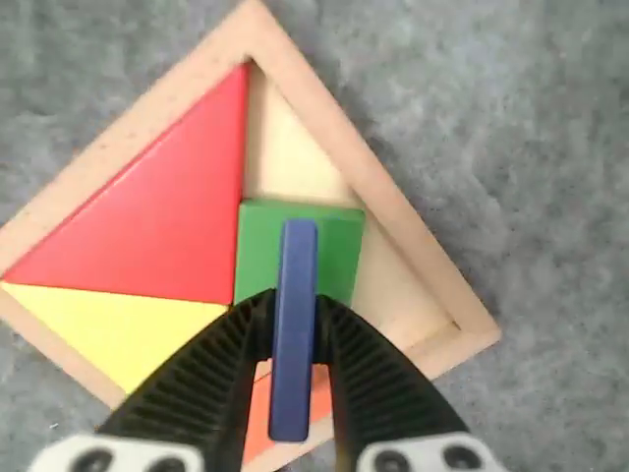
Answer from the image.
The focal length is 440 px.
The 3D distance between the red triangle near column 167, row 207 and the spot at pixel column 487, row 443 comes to 14.8 cm.
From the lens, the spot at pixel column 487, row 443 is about 17.4 cm away.
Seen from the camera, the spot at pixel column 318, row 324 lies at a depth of 11.9 cm.
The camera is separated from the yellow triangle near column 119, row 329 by 14.4 cm.
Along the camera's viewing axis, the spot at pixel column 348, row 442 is 8.0 cm out.
